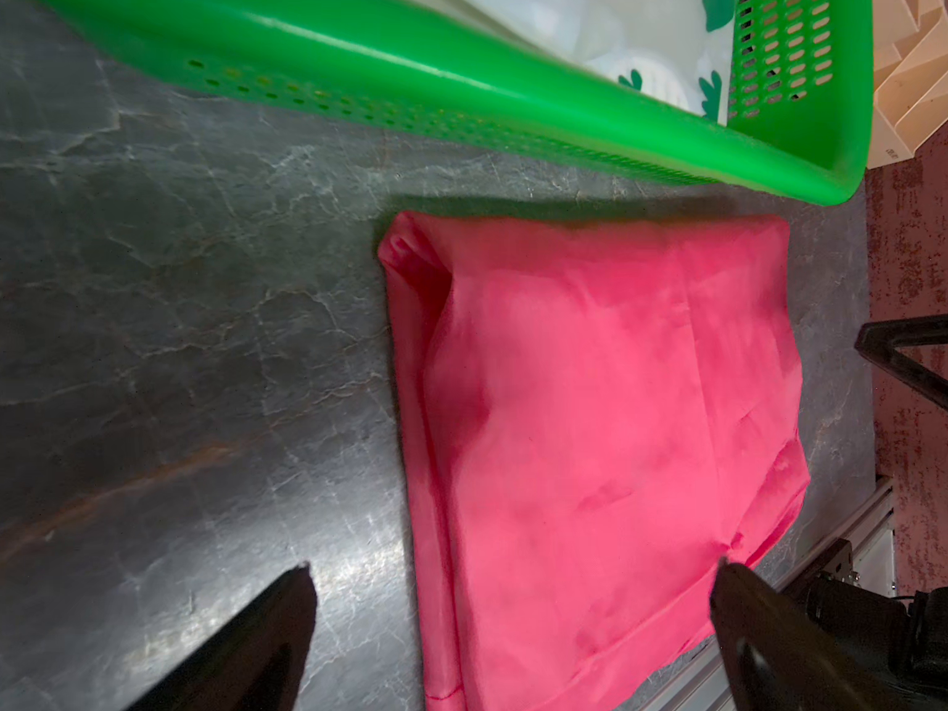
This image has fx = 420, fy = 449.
Estimate the left/right move needed to align the gripper with the green basket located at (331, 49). Answer in a sentence.
Measured sideways from the fingers, the position of the green basket is 0.028 m left.
which way to nudge the arm for the red cloth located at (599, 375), left or right
Answer in a sentence.
From the hand's current position, the red cloth is to the right.
How deep is the green basket relative to the fingertips, in the gripper's pointing direction? Answer in a sentence.
Along the tool axis, the green basket sits beyond the tool tip by 0.015 m.
Report the green basket's offset above or below the gripper's aim line in the gripper's own frame. Answer in a sentence.
In the end effector frame, the vertical misalignment between the approach axis and the green basket is 0.098 m up.
